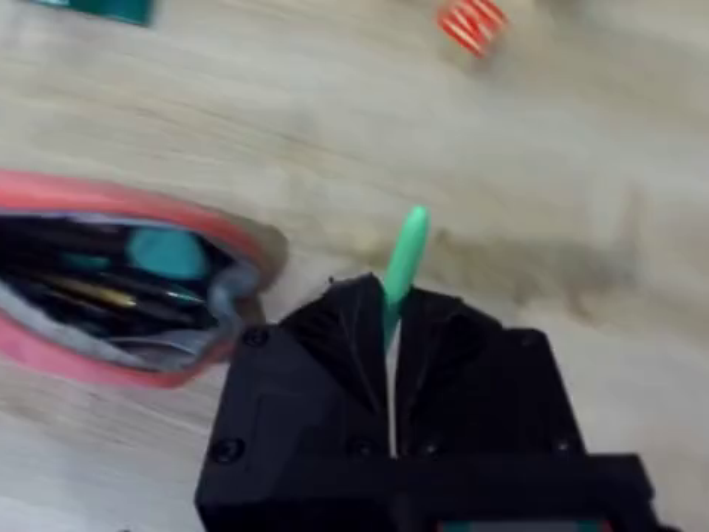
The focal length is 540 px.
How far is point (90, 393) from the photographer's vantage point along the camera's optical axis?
13.09 inches

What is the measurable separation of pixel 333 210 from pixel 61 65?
0.191 metres

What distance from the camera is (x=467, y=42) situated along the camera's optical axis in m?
0.302

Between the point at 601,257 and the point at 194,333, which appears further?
the point at 601,257

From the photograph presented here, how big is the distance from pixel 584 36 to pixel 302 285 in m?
0.236

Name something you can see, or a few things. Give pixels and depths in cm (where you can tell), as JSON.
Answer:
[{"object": "green pen", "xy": [406, 254]}, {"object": "bag", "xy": [14, 333], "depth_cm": 25.7}]

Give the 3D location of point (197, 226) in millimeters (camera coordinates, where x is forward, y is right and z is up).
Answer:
(251, -71, 18)

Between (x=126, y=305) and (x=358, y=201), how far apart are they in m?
0.143

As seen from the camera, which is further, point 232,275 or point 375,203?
point 375,203

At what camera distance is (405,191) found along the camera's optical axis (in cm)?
33.1

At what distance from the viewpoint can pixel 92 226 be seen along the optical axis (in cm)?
30.8

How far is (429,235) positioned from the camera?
1.079ft

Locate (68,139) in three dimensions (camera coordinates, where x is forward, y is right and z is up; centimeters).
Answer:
(34.3, -17.5, 7.8)

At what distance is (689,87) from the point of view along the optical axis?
0.325m

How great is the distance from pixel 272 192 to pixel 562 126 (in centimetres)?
18.4

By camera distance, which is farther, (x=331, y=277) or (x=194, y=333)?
(x=331, y=277)

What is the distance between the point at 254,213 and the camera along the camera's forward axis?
0.335m

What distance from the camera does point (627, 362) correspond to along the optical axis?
1.045 feet
